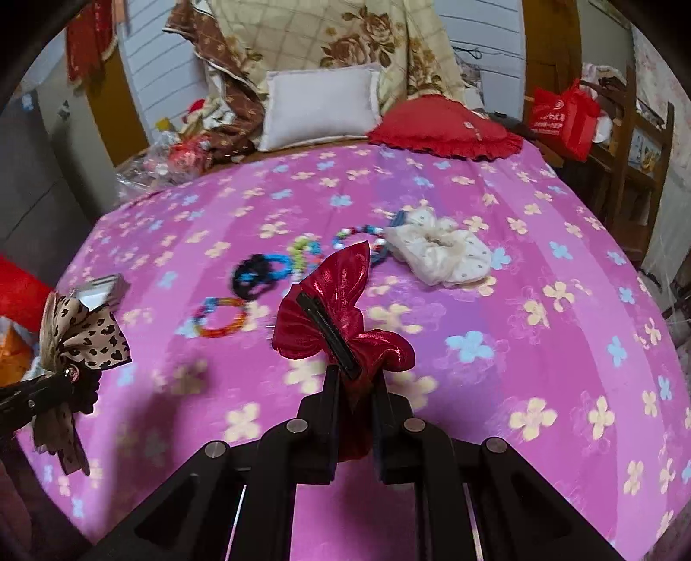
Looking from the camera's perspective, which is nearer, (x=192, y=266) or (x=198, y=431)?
(x=198, y=431)

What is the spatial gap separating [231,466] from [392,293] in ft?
0.776

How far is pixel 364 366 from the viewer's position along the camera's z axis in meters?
0.107

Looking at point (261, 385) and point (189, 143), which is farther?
point (189, 143)

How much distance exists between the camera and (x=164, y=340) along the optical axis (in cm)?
27.6

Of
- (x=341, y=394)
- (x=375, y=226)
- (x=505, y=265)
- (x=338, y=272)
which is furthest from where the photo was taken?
(x=375, y=226)

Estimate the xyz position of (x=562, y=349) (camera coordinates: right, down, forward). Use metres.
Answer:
(0.218, 0.044, 0.203)

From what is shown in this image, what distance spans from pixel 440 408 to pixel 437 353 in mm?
51

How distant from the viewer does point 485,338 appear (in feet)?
0.747

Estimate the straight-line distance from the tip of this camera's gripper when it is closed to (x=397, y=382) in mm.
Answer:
100

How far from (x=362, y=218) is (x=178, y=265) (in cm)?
30.5

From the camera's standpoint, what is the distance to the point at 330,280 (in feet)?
0.438

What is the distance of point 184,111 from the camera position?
0.785 metres

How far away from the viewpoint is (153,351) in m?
0.268

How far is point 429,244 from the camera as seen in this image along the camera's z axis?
0.263 meters

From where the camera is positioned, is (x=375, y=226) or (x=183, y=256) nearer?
(x=375, y=226)

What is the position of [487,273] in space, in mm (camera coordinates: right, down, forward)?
(149, -35, 255)

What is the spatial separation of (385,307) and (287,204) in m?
0.276

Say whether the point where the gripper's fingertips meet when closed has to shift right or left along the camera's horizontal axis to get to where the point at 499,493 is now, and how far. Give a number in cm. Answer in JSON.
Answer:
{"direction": "right", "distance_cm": 3.6}

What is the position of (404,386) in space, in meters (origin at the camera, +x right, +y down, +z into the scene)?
(0.048, 0.067, 0.213)

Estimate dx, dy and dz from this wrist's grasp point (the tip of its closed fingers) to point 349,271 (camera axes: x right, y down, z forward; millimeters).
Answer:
(0, -54, 2)

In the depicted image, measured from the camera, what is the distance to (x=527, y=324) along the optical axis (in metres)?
0.227

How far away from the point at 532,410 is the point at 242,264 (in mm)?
351

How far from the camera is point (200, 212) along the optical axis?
478 millimetres

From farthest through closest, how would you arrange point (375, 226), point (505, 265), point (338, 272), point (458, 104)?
point (458, 104) > point (375, 226) > point (505, 265) > point (338, 272)

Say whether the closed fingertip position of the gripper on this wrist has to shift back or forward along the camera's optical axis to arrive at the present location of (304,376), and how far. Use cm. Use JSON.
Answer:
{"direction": "forward", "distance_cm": 10.1}

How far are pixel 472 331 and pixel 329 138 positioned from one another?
0.763 meters
